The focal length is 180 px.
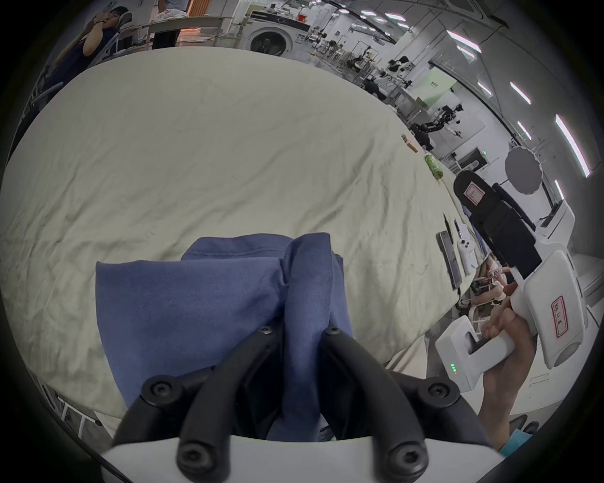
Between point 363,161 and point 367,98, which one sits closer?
point 363,161

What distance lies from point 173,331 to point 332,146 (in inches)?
14.81

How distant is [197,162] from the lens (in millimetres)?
193

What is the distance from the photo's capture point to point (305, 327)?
84mm

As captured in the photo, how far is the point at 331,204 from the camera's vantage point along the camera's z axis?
0.857 ft

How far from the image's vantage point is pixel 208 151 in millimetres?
205

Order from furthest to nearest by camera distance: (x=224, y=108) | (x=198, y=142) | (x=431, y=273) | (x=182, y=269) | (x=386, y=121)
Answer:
(x=386, y=121)
(x=431, y=273)
(x=224, y=108)
(x=198, y=142)
(x=182, y=269)

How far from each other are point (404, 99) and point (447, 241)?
240.07 inches

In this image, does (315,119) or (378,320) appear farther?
(315,119)

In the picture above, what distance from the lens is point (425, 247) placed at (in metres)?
0.343

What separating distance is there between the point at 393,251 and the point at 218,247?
0.883ft

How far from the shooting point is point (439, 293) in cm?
31.1

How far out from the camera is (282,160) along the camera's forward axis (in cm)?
25.2

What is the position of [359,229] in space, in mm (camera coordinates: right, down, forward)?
(88, -20, 267)

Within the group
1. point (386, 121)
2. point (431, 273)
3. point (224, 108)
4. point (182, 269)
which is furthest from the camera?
point (386, 121)

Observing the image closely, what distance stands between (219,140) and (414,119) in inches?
225.82

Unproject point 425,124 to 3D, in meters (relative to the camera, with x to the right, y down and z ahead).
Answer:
(2.745, -2.625, 2.789)

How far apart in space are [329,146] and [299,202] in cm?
17.1

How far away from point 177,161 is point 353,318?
304 millimetres

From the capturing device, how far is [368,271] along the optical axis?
243 millimetres

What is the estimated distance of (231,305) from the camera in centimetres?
9.5

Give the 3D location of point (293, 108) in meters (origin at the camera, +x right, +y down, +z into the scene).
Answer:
(-0.020, -0.306, 0.333)

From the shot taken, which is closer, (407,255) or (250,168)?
(250,168)
